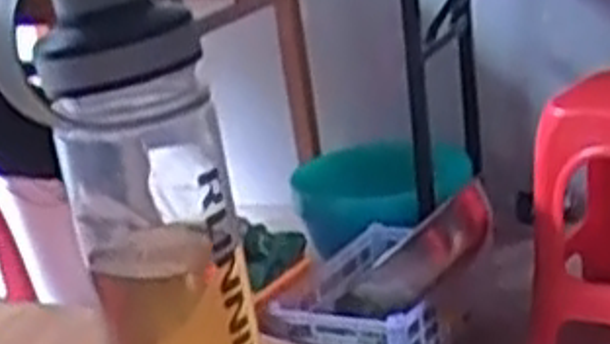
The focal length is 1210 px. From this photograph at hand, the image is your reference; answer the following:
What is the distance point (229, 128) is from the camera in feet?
8.520

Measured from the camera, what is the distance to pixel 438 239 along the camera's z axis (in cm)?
196.5

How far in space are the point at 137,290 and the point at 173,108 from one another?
0.080 m

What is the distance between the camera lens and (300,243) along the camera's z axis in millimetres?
2216

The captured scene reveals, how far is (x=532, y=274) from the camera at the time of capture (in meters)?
2.331

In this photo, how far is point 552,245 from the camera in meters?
2.211

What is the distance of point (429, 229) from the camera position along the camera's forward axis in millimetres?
1947

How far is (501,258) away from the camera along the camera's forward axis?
2.317 metres

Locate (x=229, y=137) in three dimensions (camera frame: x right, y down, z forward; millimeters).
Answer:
(-157, -72, 2610)

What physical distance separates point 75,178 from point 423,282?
151.8 cm

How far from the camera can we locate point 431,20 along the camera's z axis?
2264 mm

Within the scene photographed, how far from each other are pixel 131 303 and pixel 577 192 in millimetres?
1974

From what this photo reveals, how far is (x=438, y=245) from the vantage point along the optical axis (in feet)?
6.457

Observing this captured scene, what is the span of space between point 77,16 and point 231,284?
130 mm

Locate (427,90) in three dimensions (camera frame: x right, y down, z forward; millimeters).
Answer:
(229, -152, 2263)

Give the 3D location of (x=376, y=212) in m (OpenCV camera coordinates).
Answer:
(0.137, 0.077, 2.320)
